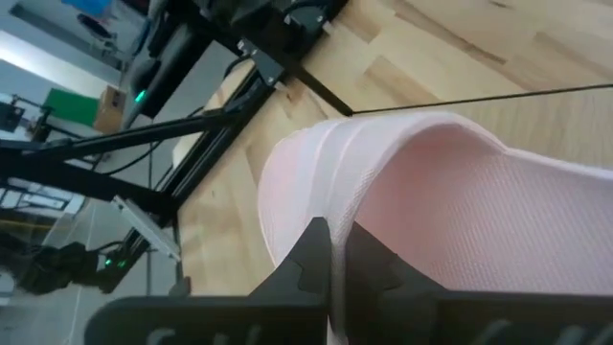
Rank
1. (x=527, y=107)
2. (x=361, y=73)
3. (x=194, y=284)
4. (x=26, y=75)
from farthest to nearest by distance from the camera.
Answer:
(x=26, y=75), (x=194, y=284), (x=361, y=73), (x=527, y=107)

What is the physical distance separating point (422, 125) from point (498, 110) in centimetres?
17.2

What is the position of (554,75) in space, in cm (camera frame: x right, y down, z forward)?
(17.9, -7.1, 22.1)

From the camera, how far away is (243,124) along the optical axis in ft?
1.674

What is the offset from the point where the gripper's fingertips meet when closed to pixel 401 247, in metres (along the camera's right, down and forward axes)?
(0.037, 0.017, 0.041)

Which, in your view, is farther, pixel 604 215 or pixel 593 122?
pixel 593 122

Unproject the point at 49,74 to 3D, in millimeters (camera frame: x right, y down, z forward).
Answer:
(-3679, -1455, 4458)

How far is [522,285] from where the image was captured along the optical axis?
0.139 m

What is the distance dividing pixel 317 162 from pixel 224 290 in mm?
329

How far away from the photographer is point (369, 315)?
0.219ft

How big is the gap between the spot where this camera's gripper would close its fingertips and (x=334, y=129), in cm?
4.9

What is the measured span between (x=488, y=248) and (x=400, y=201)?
4.5 cm

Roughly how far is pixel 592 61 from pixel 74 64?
5.874 m

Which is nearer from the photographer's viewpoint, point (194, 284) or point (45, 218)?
point (194, 284)

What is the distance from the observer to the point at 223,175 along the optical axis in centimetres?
50.8

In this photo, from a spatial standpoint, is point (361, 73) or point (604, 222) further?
point (361, 73)

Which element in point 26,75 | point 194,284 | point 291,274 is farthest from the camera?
point 26,75

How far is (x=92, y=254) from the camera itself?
0.646m

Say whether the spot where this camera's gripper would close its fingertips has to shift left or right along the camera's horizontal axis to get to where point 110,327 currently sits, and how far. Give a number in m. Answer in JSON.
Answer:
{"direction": "left", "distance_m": 0.033}

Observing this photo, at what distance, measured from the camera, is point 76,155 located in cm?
44.7

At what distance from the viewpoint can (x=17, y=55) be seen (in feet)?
13.920

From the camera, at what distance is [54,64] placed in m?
4.462

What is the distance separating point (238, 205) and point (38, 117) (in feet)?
18.299

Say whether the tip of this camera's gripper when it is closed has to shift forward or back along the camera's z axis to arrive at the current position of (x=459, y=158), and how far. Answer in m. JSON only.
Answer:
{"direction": "forward", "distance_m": 0.037}

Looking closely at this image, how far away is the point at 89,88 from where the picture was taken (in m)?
4.737

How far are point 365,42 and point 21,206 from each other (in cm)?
566.9

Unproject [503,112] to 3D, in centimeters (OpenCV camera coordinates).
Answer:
(15.2, -4.7, 23.6)
